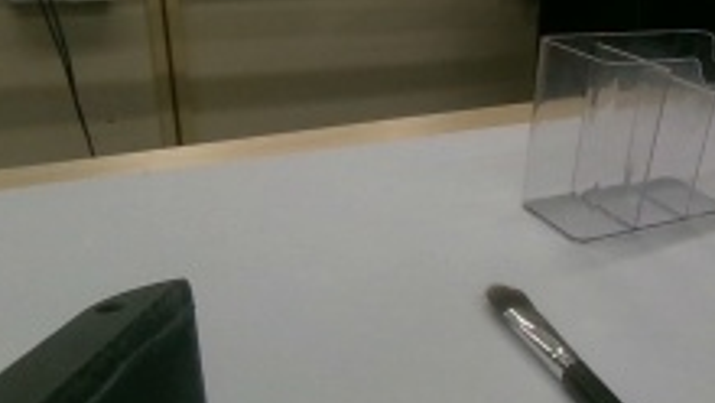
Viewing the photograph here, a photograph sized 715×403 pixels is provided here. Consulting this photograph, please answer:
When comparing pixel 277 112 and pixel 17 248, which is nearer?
pixel 17 248

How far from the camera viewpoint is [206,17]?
153.6 centimetres

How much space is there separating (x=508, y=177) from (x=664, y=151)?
0.366 ft

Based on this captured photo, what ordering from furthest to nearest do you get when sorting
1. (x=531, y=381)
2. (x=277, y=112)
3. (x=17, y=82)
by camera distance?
(x=277, y=112), (x=17, y=82), (x=531, y=381)

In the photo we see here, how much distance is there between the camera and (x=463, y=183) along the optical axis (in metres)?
0.449

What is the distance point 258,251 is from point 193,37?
1262 millimetres

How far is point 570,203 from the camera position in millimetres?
378

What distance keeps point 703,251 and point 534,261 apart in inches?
3.95

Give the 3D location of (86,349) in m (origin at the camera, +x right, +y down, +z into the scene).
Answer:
(-0.027, 0.015, 0.076)

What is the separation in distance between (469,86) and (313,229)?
158.2 centimetres

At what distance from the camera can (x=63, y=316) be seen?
310mm

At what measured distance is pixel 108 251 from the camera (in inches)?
14.17

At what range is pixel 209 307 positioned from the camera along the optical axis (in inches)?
12.48

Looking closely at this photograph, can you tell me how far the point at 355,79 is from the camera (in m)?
1.739

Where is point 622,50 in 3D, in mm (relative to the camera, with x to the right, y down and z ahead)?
(157, -90, 407)

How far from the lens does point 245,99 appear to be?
1640 millimetres

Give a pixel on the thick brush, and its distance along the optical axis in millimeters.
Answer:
(599,401), 245 millimeters

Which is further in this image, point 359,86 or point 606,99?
point 359,86
